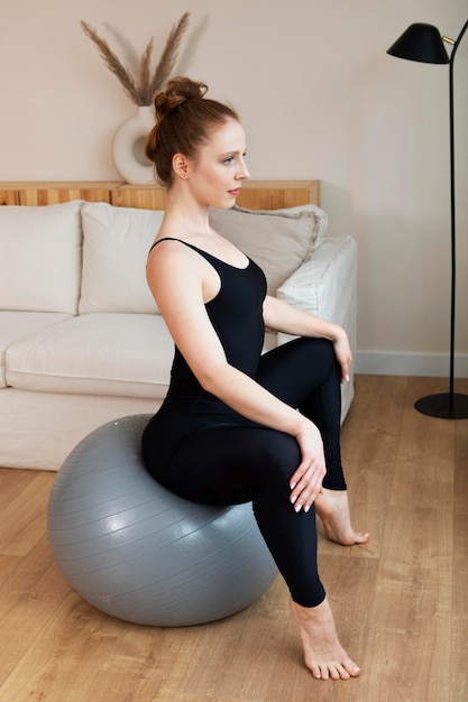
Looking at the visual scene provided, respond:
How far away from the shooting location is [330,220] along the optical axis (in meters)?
4.02

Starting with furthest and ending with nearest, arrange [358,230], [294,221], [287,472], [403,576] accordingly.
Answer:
[358,230]
[294,221]
[403,576]
[287,472]

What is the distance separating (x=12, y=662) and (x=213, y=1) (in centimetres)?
273

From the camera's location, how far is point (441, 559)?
2.55 m

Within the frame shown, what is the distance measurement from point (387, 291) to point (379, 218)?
0.30m

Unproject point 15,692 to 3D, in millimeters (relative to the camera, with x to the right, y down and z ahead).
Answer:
(-463, 723, 2055)

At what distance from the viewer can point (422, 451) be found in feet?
10.7

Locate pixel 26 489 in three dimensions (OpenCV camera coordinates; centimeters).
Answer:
(-66, 44, 309)

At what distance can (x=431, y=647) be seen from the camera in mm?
2158

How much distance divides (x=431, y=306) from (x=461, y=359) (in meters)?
0.25

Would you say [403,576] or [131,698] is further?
[403,576]

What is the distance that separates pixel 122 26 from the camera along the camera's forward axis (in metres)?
3.99

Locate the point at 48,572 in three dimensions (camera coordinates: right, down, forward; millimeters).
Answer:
(-489, 585, 2564)

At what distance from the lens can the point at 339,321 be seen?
3.27 m

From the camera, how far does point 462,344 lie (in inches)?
159

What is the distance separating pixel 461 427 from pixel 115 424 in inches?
60.2

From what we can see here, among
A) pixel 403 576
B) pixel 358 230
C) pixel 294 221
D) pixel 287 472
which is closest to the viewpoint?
pixel 287 472

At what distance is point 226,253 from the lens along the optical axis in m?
2.21

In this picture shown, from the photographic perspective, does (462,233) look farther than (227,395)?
Yes

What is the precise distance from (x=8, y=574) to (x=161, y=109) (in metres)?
1.27

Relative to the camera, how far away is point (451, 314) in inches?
144

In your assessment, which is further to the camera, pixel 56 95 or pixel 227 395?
pixel 56 95

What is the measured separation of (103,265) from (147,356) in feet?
2.15
